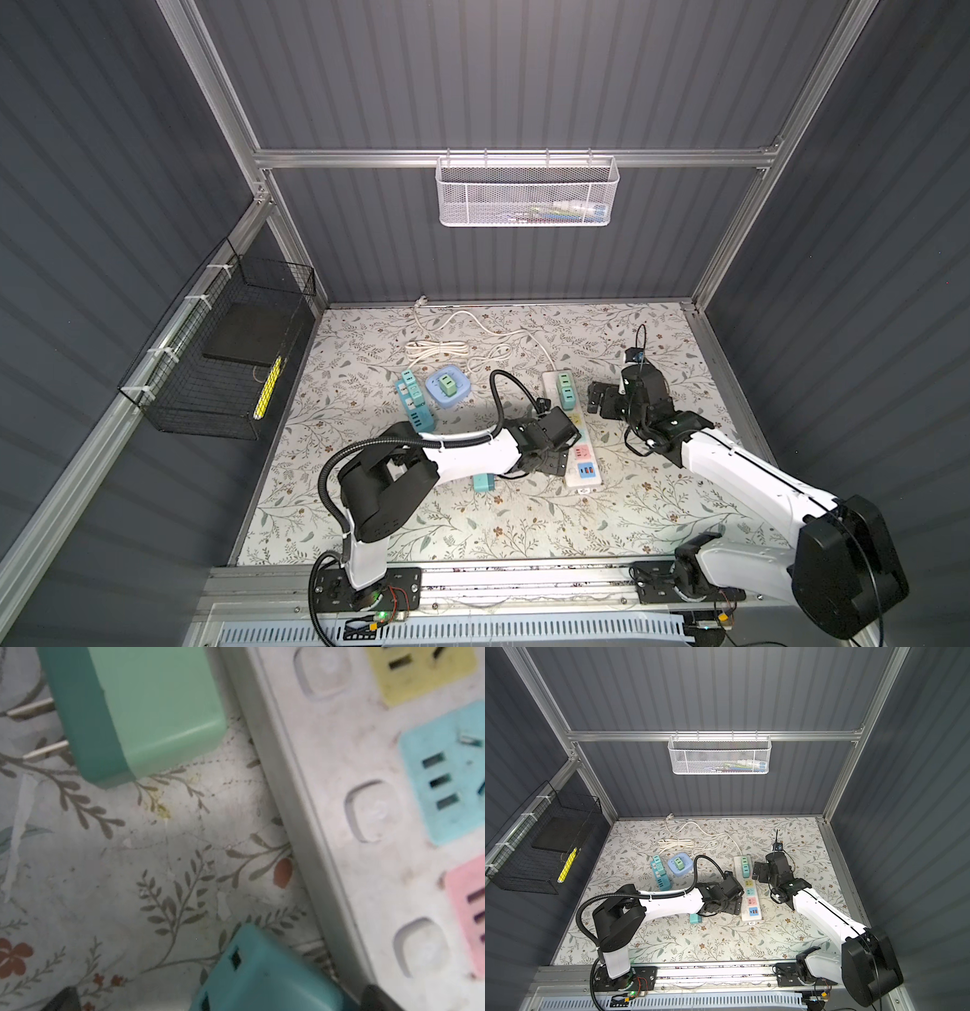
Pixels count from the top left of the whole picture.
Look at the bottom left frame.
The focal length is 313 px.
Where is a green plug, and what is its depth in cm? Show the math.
Pixel: (140, 693)
Edges: (59, 717), (209, 665)
Span in the image = √((209 − 59)² + (717 − 665)²) = 159 px
True span ≈ 4.5 cm
Depth = focal length × true span / span in the image = 313 × 4.5 / 159 = 8.9 cm
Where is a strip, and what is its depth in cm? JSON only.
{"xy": [312, 741], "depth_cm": 9.2}
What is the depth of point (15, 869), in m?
0.109
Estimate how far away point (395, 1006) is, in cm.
8.3
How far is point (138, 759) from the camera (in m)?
0.089
